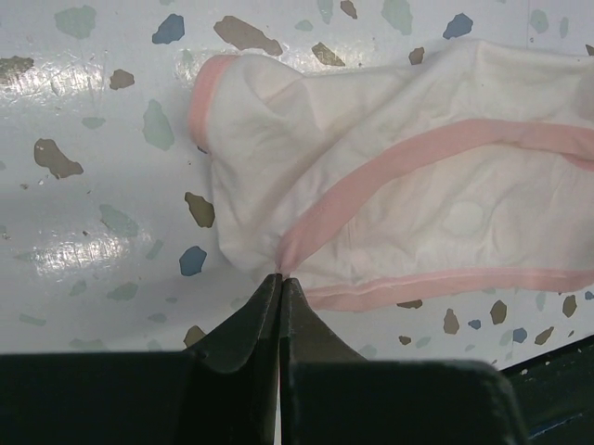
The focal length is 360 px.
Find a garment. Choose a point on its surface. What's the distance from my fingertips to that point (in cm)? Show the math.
Where the fingertips would meet: pixel (282, 285), depth ~ 14.8 cm
Garment: pixel (388, 184), depth ~ 18.8 cm
Forward = object depth - fingertip depth = 18.8 - 14.8 = 4.0 cm
Right of the fingertips ~ 5.2 cm
Down from the fingertips ~ -4.5 cm
Straight-line distance = sqrt(forward**2 + right**2 + down**2) = sqrt(4.0**2 + 5.2**2 + (-4.5)**2) = 8.0 cm
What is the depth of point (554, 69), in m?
0.20
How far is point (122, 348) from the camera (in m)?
0.18
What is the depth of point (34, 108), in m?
0.14
